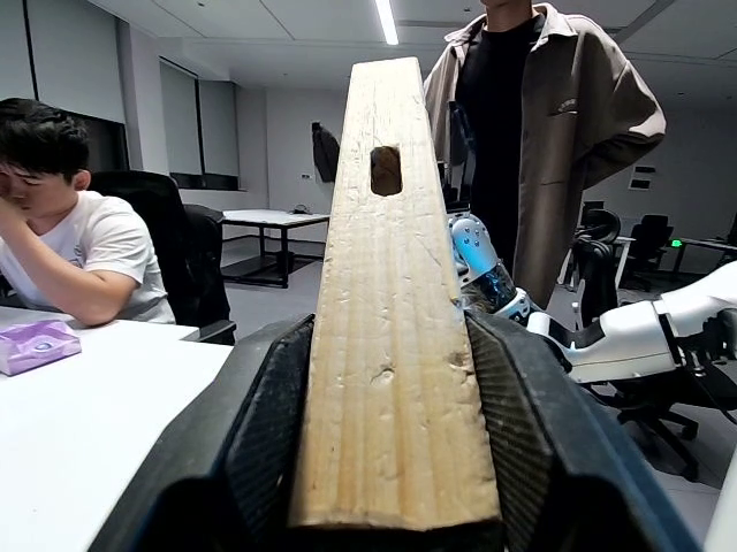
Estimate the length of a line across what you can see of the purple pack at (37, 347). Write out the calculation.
Real size ~ 9.0 cm
Edge pixels: (31, 322), (42, 366)
Apparent size = sqrt((42 - 31)**2 + (366 - 322)**2) = 45 px
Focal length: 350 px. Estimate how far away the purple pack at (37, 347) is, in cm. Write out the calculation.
Distance = focal length * real size / apparent size = 350 * 9.0 / 45 = 70.0 cm
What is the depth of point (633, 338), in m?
0.338
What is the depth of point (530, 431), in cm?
5.5
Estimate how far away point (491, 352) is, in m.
0.071
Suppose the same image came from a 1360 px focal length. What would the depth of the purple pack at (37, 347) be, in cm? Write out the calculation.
Distance = focal length * real size / apparent size = 1360 * 9.0 / 45 = 272.0 cm
